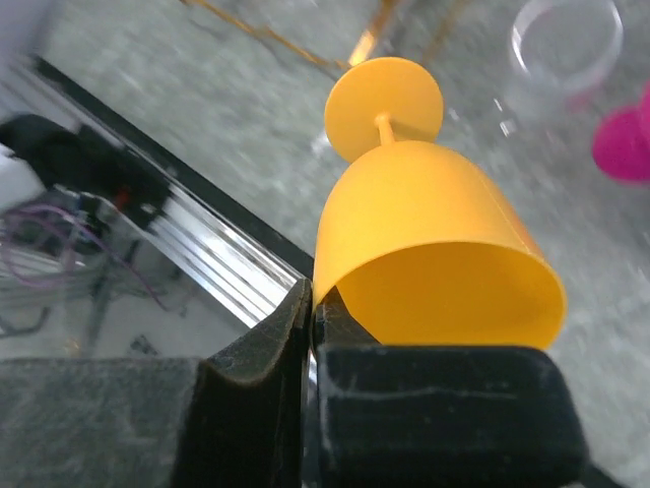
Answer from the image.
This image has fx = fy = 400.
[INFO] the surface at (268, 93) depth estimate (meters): 0.504
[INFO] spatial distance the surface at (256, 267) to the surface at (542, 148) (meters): 0.355
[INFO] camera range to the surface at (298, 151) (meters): 0.492
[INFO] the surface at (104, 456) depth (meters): 0.029
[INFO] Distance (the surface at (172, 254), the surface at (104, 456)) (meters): 0.561
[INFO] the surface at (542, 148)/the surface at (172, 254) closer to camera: surface at (542, 148)
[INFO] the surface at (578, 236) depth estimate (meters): 0.397
